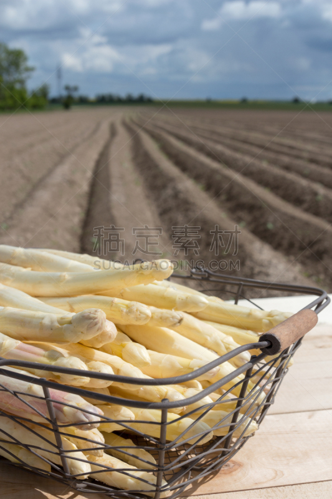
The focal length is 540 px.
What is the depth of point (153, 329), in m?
0.633
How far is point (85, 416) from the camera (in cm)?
50.0
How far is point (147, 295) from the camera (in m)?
0.647
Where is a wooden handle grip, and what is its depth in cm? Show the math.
Position in the image: (289, 331)
Endpoints: (261, 350), (316, 313)
Size in the image = sqrt((316 - 261)**2 + (350 - 313)**2) = 66 px
Real size ~ 6.5 cm
Depth = focal length * real size / size in the image = 540 * 6.5 / 66 = 53.2 cm
